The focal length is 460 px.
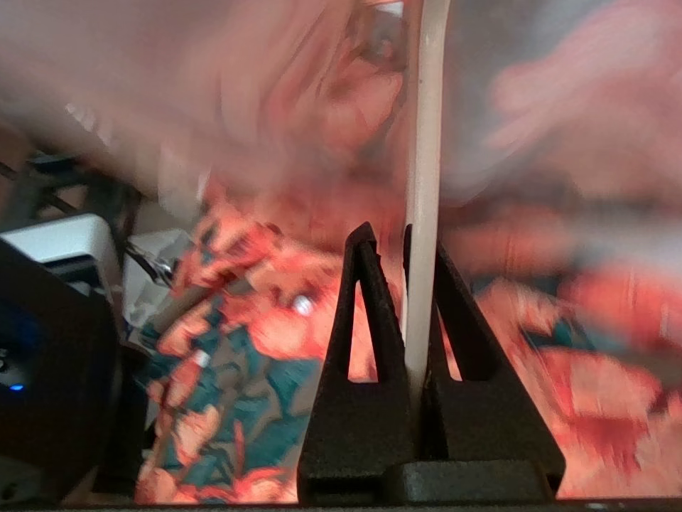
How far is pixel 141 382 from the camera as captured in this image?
458mm

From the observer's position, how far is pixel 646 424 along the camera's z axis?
0.20 meters

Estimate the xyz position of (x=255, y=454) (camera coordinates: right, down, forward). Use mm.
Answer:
(-57, 131, 305)

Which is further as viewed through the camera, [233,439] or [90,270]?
[90,270]

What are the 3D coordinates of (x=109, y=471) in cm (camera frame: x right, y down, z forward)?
(-21.8, 20.3, 43.8)

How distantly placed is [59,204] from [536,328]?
55.0cm

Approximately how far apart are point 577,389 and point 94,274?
45.6 centimetres

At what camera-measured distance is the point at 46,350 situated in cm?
39.5

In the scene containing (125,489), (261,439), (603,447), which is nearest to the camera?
(603,447)

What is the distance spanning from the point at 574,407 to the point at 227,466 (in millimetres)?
222

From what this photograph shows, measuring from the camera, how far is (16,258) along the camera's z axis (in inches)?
15.39

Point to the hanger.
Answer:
(420,177)

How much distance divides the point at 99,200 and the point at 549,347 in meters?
0.51

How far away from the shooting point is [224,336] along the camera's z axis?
1.256 ft

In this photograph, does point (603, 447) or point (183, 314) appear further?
point (183, 314)

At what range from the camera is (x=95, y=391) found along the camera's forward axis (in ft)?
1.43

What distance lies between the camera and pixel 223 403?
0.34 meters

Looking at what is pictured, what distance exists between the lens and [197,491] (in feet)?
1.02
